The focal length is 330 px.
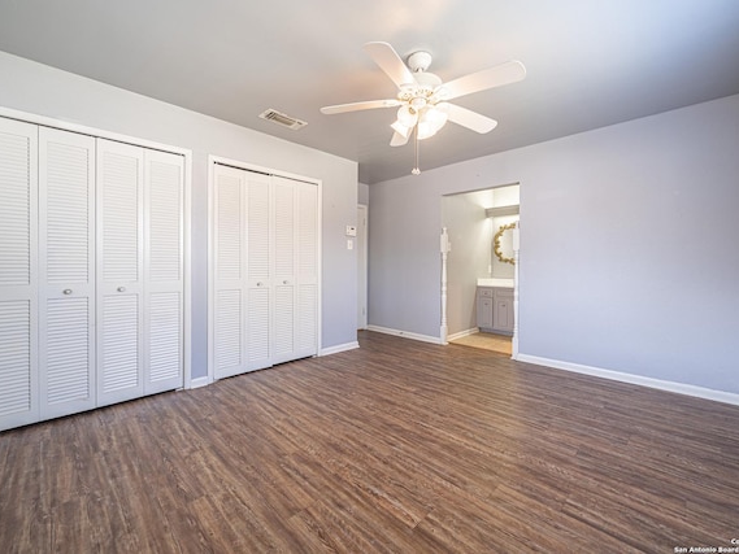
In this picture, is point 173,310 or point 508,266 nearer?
point 173,310

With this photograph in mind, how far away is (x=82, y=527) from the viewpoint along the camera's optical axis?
56.3 inches

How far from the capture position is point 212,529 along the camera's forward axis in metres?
1.42

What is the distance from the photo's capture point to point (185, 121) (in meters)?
2.97

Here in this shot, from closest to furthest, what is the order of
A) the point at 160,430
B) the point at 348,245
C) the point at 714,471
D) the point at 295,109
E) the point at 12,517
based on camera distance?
1. the point at 12,517
2. the point at 714,471
3. the point at 160,430
4. the point at 295,109
5. the point at 348,245

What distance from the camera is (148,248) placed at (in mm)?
2777

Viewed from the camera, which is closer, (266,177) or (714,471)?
(714,471)

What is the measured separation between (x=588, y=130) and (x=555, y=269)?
1462 mm

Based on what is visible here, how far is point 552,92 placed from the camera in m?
2.62

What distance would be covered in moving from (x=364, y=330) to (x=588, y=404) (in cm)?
356

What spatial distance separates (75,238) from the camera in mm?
2458

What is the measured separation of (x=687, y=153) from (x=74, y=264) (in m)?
5.10

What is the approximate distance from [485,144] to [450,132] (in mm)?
581

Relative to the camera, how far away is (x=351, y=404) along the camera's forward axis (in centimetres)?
271

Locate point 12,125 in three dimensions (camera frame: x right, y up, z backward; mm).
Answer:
(-2394, 1020, -2226)

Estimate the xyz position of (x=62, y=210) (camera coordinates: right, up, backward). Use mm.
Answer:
(-2215, 480, -2399)

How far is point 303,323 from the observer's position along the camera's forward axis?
393 centimetres

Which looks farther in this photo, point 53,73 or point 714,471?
point 53,73

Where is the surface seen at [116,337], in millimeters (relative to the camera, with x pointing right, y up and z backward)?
(-2012, -485, -2637)

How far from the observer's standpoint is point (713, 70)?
233 centimetres

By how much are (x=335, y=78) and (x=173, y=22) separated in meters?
1.02

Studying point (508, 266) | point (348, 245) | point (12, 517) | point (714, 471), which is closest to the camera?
point (12, 517)

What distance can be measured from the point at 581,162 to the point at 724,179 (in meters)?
1.10
